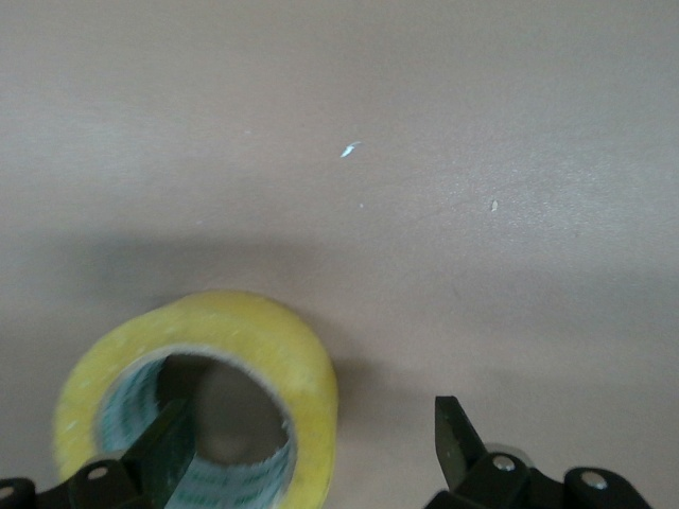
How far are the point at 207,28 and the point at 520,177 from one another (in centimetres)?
15.4

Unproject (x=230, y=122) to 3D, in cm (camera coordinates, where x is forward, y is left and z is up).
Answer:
(18.4, 5.0, 6.0)

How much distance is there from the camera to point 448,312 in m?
0.187

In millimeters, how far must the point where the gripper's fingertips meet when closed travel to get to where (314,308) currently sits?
43

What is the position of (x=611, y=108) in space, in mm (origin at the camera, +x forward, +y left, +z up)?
(179, -119, 65)

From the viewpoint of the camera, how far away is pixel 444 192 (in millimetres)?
183

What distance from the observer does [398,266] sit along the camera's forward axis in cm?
18.6

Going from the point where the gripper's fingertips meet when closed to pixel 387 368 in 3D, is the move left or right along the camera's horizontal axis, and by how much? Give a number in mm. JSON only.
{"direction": "right", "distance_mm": 32}

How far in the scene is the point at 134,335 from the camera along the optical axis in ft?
0.509

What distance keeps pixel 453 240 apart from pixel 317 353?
3.09 inches

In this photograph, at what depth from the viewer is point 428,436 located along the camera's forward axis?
19.0cm

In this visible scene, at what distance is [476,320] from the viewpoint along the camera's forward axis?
0.187 meters

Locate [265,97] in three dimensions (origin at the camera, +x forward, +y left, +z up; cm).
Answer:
(18.3, 3.4, 7.1)

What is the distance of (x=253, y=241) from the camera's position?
0.187 metres

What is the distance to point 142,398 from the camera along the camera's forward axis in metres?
0.187

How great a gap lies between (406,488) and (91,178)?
0.205m

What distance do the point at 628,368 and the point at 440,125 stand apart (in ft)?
0.460

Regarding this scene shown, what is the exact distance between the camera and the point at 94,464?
104 mm

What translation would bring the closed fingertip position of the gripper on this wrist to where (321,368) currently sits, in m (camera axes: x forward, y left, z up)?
(0.008, -0.002, 0.013)

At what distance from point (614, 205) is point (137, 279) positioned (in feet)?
0.720

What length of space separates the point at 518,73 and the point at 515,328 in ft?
0.372

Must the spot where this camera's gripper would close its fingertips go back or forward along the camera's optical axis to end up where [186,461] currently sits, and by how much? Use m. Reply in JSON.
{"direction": "back", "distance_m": 0.022}
